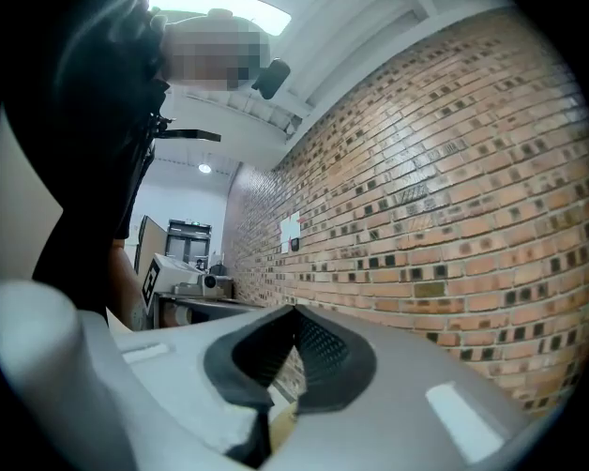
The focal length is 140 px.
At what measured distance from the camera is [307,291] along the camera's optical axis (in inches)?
36.43

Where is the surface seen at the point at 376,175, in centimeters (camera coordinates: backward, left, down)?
(-60.9, -40.3, -29.3)

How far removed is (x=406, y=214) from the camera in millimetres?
483

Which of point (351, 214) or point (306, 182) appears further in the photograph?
point (306, 182)

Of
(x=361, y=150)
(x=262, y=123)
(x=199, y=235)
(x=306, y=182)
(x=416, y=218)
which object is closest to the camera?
(x=416, y=218)

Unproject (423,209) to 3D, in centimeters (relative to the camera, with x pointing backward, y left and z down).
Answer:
(-42.6, -49.2, -9.9)

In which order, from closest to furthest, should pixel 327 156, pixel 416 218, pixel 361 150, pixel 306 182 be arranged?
pixel 416 218 < pixel 361 150 < pixel 327 156 < pixel 306 182

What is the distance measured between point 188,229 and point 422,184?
20.155ft

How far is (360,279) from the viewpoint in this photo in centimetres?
62.3

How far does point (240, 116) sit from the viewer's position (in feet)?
4.261

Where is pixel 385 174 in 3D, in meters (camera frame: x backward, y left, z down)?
(-0.568, -0.429, -0.284)

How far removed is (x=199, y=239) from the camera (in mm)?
4800

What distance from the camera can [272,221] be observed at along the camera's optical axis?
1527 millimetres

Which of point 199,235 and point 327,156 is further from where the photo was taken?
point 199,235

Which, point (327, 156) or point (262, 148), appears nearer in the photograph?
point (327, 156)

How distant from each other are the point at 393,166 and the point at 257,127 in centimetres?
156.1

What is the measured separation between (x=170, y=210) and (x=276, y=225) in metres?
5.395

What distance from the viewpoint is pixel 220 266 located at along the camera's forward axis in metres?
3.612

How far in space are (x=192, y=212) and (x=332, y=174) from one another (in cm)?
563.9

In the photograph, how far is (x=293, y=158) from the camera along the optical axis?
1351 millimetres

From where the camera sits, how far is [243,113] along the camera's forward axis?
4.347ft

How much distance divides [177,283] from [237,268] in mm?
2700

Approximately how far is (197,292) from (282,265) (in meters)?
1.083
